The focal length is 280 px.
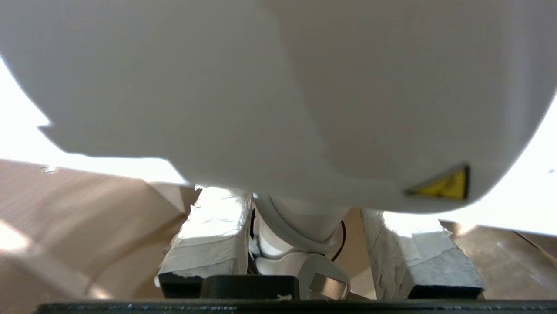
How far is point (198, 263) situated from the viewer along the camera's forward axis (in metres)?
0.073

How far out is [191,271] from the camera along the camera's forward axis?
72mm

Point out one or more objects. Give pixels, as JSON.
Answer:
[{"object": "hair dryer", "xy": [278, 87]}]
